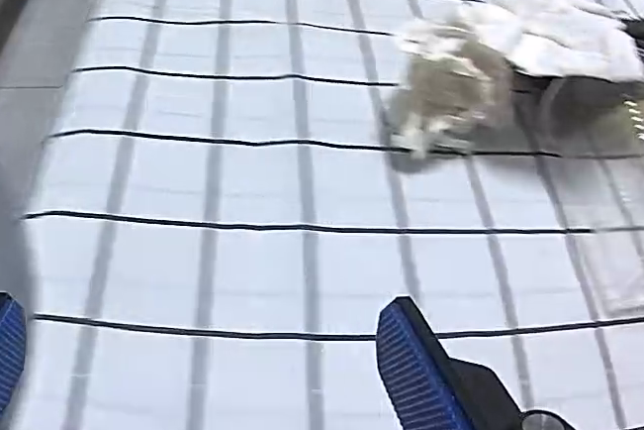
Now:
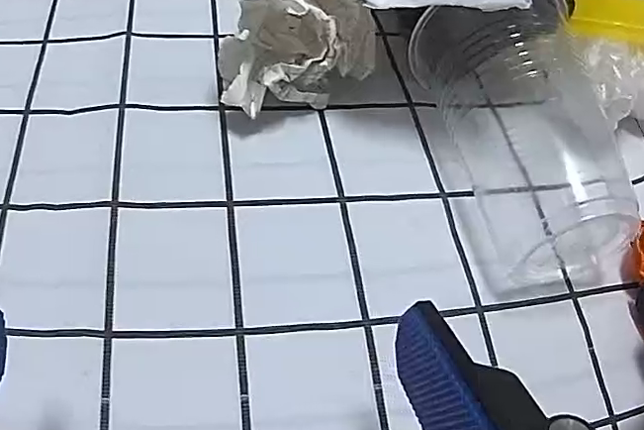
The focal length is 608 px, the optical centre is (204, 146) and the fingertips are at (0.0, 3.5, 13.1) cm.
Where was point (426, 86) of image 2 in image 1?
[552, 139]
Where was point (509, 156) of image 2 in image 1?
[615, 201]
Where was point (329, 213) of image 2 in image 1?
[479, 242]
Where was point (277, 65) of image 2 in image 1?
[443, 116]
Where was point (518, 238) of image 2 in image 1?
[626, 268]
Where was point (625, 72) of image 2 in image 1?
out of view
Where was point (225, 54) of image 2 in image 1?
[391, 103]
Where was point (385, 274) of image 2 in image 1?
[524, 294]
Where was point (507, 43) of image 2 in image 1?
[620, 106]
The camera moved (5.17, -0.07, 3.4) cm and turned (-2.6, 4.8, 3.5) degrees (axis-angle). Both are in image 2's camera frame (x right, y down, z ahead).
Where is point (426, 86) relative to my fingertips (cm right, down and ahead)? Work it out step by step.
Match in image 1: (552, 139)
Lens distortion: too large to triangulate
Estimated depth ≈ 22.8 cm
Right of the camera ≈ 8.8 cm
Down from the camera ≈ -2.4 cm
Offset = (right, down, depth) − fingertips = (8.8, -2.4, 22.8) − (0.0, 3.5, 13.1) = (8.8, -5.9, 9.7) cm
Between the fingers? no
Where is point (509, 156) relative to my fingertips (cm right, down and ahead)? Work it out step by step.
Match in image 1: (615, 201)
Lens distortion: too large to triangulate
Estimated depth ≈ 18.2 cm
Right of the camera ≈ 10.0 cm
Down from the camera ≈ 0.3 cm
Offset = (right, down, depth) − fingertips = (10.0, 0.3, 18.2) − (0.0, 3.5, 13.1) = (10.0, -3.2, 5.1) cm
Between the fingers? no
